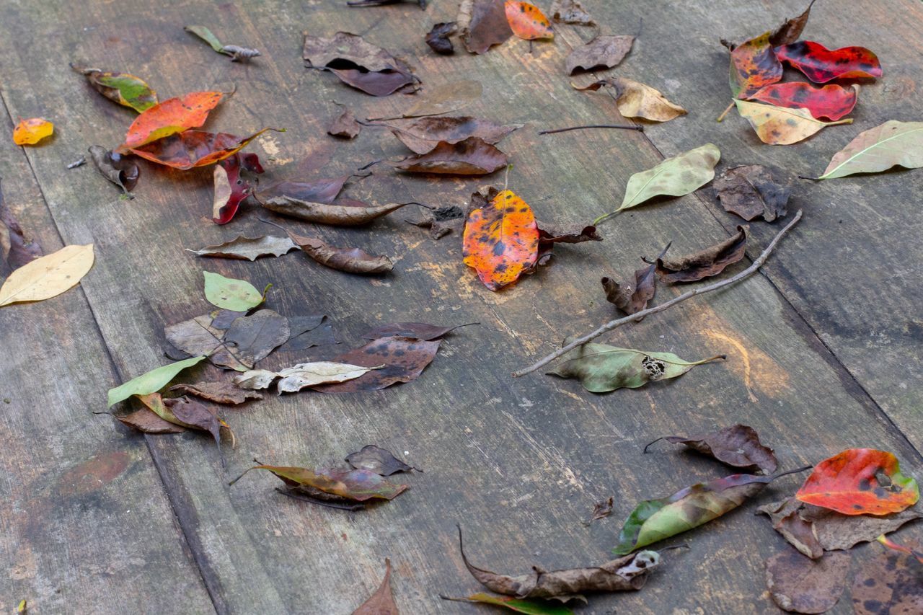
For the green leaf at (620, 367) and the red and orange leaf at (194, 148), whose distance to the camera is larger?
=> the red and orange leaf
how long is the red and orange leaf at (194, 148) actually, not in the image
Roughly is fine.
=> 9 cm
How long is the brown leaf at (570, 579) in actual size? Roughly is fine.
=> 8 cm
